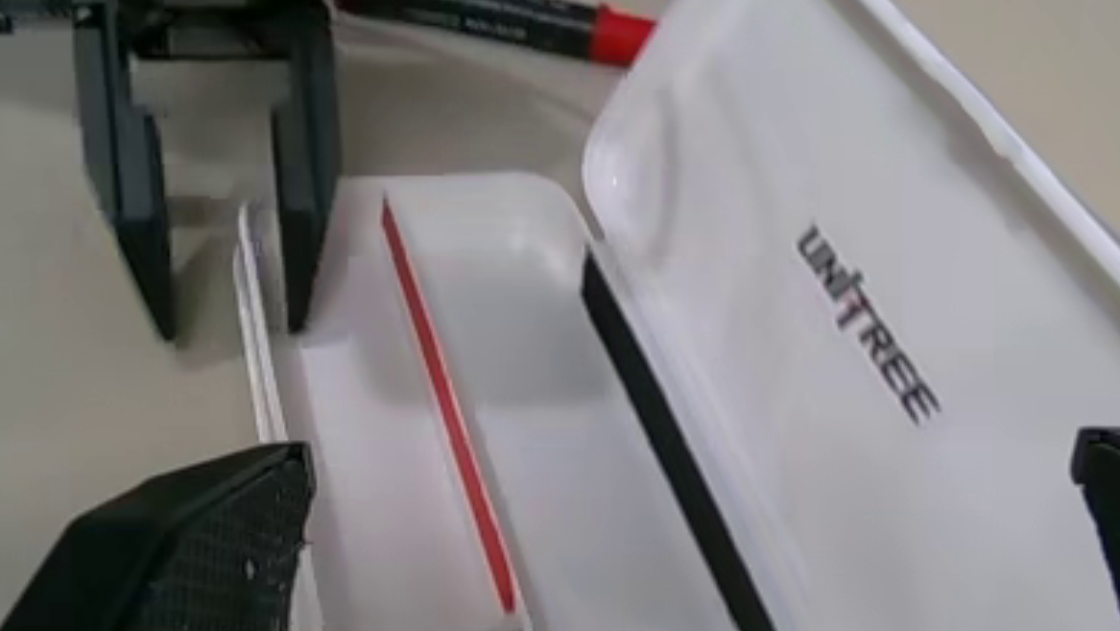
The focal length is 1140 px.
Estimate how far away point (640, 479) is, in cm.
26.2
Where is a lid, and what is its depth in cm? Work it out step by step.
Location: (885, 321)
Edges: (730, 517), (1075, 204)
Size in pixels = √((1075 − 730)² + (517 − 204)²) = 466 px
Real size ≈ 9.3 cm
Depth = focal length × real size / size in pixels = 1140 × 9.3 / 466 = 22.8 cm
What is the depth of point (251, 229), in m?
0.29
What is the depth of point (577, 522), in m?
0.25
